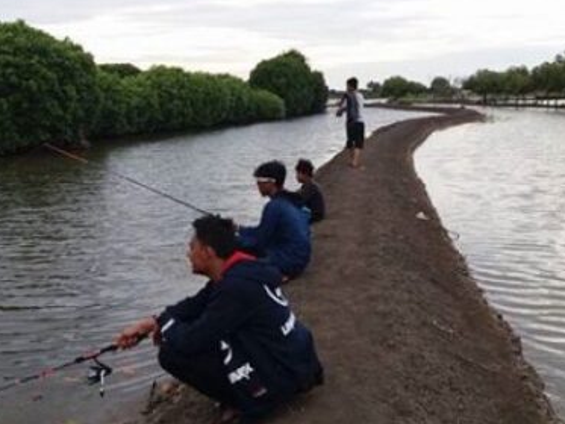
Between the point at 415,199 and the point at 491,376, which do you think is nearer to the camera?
the point at 491,376

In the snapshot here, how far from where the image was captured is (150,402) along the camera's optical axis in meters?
8.38

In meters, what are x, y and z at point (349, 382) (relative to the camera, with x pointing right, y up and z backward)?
(0.59, -1.51, -7.14)

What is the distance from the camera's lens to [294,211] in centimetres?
1005

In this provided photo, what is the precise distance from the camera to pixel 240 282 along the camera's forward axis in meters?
5.71

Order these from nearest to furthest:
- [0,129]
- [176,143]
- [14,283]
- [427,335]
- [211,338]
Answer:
1. [211,338]
2. [427,335]
3. [14,283]
4. [0,129]
5. [176,143]

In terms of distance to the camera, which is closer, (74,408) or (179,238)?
(74,408)

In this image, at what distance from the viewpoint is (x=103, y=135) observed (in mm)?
66589

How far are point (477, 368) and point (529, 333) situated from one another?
2.73 m

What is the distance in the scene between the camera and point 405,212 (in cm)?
1823

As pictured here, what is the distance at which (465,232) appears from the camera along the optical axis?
18316 mm

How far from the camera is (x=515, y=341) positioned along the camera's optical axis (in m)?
9.89

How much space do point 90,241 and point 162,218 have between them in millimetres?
3361

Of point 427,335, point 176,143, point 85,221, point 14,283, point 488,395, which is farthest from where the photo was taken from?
point 176,143

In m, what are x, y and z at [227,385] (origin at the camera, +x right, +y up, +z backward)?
(-0.41, -1.32, -6.10)

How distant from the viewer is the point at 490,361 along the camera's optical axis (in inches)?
342

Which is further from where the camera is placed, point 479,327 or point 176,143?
point 176,143

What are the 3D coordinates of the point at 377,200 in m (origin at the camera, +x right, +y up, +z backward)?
(2.33, 0.28, -19.63)

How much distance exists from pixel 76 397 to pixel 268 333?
3.80 meters

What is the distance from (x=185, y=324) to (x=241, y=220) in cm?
1552

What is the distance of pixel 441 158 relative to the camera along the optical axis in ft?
131

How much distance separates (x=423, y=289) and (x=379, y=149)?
28.6 m

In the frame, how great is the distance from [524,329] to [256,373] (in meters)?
5.99
